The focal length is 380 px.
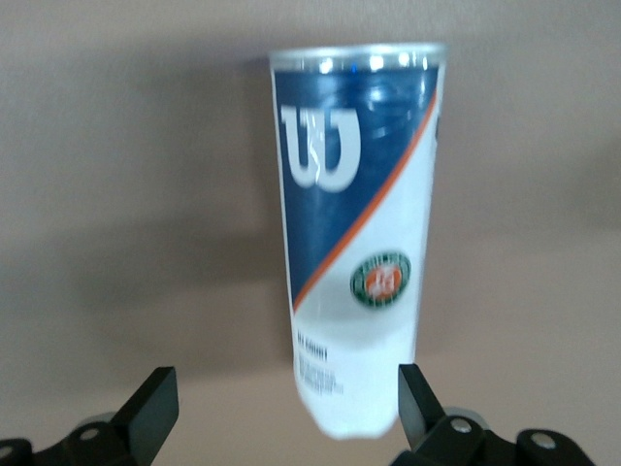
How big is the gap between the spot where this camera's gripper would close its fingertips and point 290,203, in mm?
74

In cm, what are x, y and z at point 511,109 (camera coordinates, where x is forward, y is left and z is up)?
(20.3, -10.9, 6.8)

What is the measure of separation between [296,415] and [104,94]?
0.269m

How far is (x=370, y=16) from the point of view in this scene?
0.601ft

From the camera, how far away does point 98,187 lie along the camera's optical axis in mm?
221

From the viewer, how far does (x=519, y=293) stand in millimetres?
258

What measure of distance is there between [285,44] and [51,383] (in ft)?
1.000

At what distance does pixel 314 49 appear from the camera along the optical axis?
18.9 cm

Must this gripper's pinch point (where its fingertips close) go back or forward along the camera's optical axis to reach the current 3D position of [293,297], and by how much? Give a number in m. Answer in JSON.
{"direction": "forward", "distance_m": 0.029}

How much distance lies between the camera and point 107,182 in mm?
220

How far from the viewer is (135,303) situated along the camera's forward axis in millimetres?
259

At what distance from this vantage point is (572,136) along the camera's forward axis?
21.1 centimetres

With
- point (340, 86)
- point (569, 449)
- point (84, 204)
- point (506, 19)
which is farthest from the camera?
point (84, 204)

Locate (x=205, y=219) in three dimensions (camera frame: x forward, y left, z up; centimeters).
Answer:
(23.1, 6.6, 0.9)

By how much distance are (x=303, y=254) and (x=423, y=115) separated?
0.078 m

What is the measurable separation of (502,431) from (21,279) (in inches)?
15.49

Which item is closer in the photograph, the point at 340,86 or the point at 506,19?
the point at 340,86

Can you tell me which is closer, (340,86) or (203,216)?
(340,86)

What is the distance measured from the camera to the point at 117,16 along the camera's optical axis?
18.2 centimetres

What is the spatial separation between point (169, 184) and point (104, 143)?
0.041 m

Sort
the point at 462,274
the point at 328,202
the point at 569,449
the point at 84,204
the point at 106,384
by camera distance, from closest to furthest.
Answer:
the point at 569,449 < the point at 328,202 < the point at 84,204 < the point at 462,274 < the point at 106,384

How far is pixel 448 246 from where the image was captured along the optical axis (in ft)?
0.792

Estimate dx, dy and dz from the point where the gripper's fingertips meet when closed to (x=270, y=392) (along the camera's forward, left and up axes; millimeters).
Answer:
(135, 23, -67)

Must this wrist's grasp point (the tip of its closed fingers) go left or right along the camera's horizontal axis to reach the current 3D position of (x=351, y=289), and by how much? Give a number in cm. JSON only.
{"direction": "right", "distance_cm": 2.8}

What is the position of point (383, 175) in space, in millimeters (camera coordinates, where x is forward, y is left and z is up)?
(145, -27, 23)

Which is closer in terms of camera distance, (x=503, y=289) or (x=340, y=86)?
(x=340, y=86)

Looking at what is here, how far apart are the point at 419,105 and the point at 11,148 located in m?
0.222
